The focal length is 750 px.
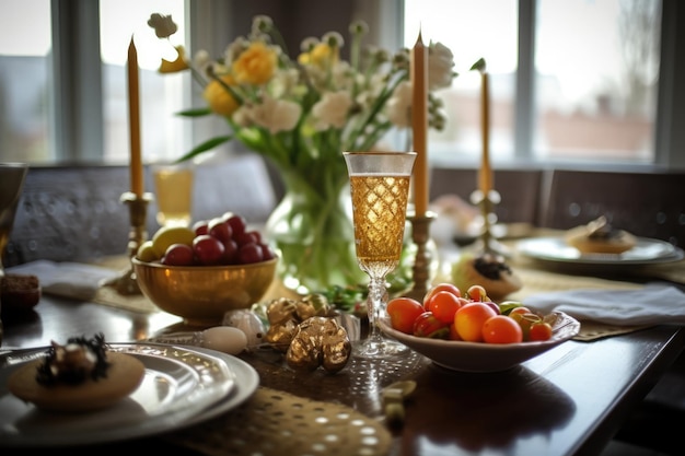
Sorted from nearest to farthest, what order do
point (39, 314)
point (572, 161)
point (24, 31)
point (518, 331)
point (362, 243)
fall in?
1. point (518, 331)
2. point (362, 243)
3. point (39, 314)
4. point (24, 31)
5. point (572, 161)

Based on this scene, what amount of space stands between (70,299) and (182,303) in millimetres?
380

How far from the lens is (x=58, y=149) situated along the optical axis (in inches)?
128

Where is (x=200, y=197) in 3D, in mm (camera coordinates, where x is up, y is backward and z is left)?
(107, -2611, 493)

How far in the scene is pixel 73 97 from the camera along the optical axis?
322 centimetres

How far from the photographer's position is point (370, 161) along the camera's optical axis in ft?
3.33

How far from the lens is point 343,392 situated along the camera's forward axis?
875 millimetres

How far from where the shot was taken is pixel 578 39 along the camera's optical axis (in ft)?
14.1

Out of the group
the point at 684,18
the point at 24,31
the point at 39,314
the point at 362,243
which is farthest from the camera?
the point at 684,18

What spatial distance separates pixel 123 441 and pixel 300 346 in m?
0.32

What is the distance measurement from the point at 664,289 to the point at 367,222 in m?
0.68

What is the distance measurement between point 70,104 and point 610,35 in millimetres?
2880

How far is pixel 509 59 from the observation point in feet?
14.5

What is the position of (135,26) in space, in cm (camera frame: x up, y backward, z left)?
(91, -340, 94)

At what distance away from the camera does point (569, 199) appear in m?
2.54

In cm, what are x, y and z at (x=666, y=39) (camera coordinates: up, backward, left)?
(95, -378, -163)

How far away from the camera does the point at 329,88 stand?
4.87 feet

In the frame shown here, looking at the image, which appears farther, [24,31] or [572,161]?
[572,161]

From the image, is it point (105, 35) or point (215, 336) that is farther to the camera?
point (105, 35)

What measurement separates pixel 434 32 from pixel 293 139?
3.42 metres

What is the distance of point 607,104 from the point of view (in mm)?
4320

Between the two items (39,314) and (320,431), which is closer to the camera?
(320,431)

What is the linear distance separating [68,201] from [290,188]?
2.74 feet
